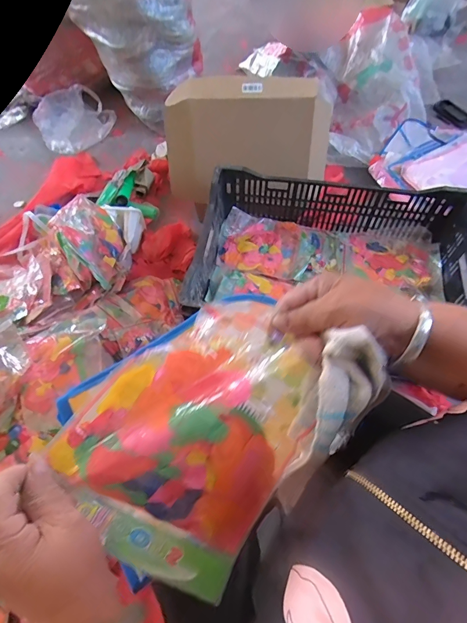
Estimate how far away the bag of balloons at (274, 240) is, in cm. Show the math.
Opposite edges: (220, 234), (344, 265)
Physical span ≈ 33.2 cm
Apparent span = √((344 − 220)² + (265 − 234)²) = 128 px
Focal length ≈ 360 px
Depth = focal length × physical span / apparent span = 360 × 33.2 / 128 = 93.4 cm
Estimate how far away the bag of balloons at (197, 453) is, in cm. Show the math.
Opposite edges: (254, 301), (119, 560)
Physical span ≈ 23.7 cm
Apparent span = √((254 − 119)² + (560 − 301)²) = 292 px
Depth = focal length × physical span / apparent span = 360 × 23.7 / 292 = 29.2 cm
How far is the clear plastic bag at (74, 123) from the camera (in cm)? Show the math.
Opposite edges: (46, 146), (113, 111)
Physical span ≈ 28.8 cm
Apparent span = √((113 − 46)² + (146 − 111)²) = 76 px
Depth = focal length × physical span / apparent span = 360 × 28.8 / 76 = 136.4 cm
